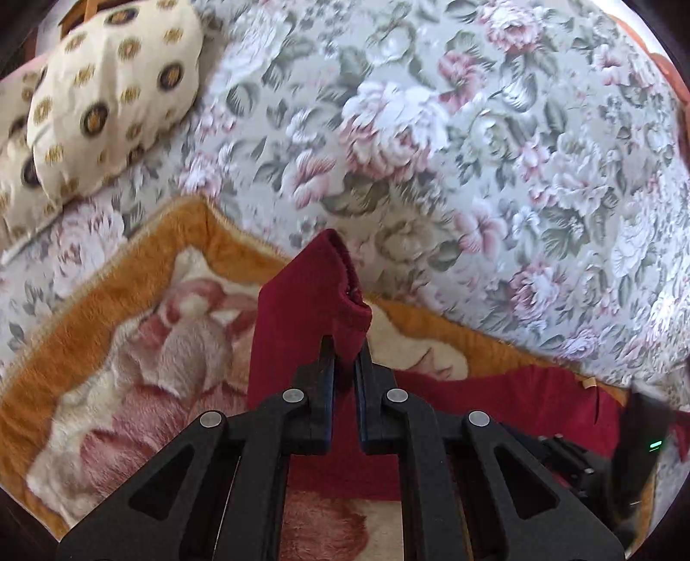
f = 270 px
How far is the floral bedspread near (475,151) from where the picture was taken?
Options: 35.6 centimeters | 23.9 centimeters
23.9 centimeters
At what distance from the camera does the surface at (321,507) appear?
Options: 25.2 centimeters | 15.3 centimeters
15.3 centimeters
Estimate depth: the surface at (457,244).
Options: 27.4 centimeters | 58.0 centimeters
27.4 centimeters
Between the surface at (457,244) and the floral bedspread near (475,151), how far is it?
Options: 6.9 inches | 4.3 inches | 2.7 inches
4.3 inches
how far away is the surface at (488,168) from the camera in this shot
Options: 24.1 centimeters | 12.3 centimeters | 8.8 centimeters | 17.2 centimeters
24.1 centimeters
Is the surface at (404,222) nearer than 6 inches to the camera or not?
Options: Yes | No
No
